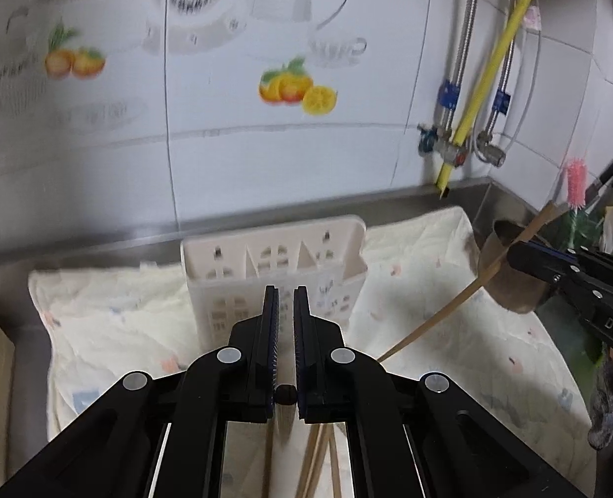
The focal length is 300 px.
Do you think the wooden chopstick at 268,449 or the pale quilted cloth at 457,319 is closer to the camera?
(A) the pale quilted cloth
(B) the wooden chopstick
(B) the wooden chopstick

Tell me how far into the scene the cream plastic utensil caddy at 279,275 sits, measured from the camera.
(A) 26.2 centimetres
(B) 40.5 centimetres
(A) 26.2 centimetres

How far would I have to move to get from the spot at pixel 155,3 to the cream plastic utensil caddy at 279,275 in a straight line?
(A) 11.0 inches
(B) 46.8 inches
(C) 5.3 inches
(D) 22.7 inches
(A) 11.0 inches

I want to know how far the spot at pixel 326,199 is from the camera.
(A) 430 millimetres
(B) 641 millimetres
(A) 430 millimetres

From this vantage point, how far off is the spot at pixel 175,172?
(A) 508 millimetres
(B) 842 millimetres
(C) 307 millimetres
(C) 307 millimetres

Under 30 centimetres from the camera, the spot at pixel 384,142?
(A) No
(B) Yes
(A) No

